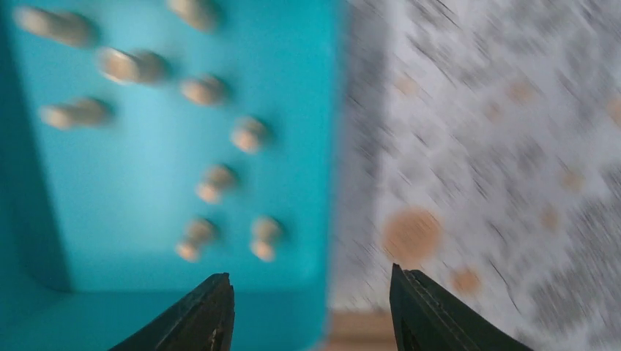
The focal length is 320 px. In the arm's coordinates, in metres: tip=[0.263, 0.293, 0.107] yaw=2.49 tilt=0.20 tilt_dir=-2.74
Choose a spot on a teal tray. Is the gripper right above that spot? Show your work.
Teal tray: pixel (99, 201)
Where the gripper would land: (304, 191)
Error right in the image ≈ -0.122 m
Error up in the image ≈ -0.003 m
Image right, in the arm's axes = (cos(yaw), sin(yaw)) = (cos(2.49), sin(2.49)) = (-0.795, 0.606)
Image up, in the arm's axes = (-sin(yaw), cos(yaw)) = (-0.606, -0.795)
Move = error right × image right + error up × image up = -0.122 × (-0.795, 0.606) + (-0.003) × (-0.606, -0.795) = (0.099, -0.072) m
Goal = tip + move = (0.263, 0.293) + (0.099, -0.072) = (0.362, 0.221) m
Length of the move = √(0.099² + (-0.072)²) = 0.122 m
Lined up (within 0.02 m)? 0.122 ≥ 0.02, so no
